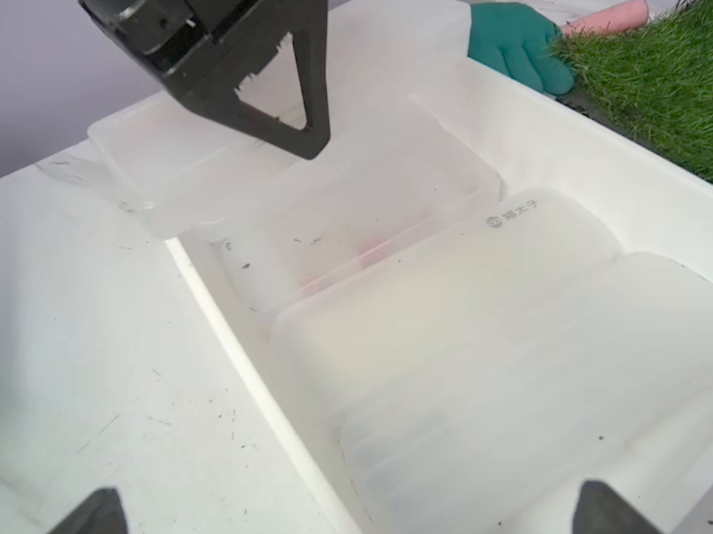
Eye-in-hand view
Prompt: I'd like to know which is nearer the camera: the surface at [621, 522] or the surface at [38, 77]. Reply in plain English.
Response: That's the surface at [621, 522].

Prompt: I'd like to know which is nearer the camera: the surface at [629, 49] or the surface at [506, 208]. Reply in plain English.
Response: That's the surface at [506, 208].

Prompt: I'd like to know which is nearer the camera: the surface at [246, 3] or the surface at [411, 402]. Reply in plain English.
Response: That's the surface at [246, 3].

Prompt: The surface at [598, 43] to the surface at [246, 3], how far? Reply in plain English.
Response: Roughly 0.392m in a straight line.

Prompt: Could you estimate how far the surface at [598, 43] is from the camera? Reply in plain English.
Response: The depth is 0.438m.

